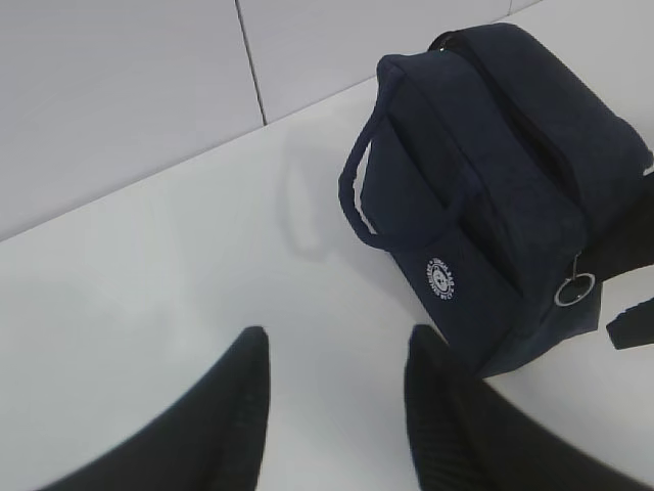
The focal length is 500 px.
### In this image, is pixel <260, 421> over 30 centimetres away from the camera? Write 1 for yes and 0 for no.
0

### Looking at this photo, what's the depth of pixel <140, 71>?
~47.4 centimetres

### Estimate the distance from the camera to pixel <368, 27>.
~58.1 centimetres

### What's the distance from my viewpoint to pixel <253, 257>?
~50.0 centimetres

### For this image, determine the depth of pixel <503, 144>.
~30.5 centimetres

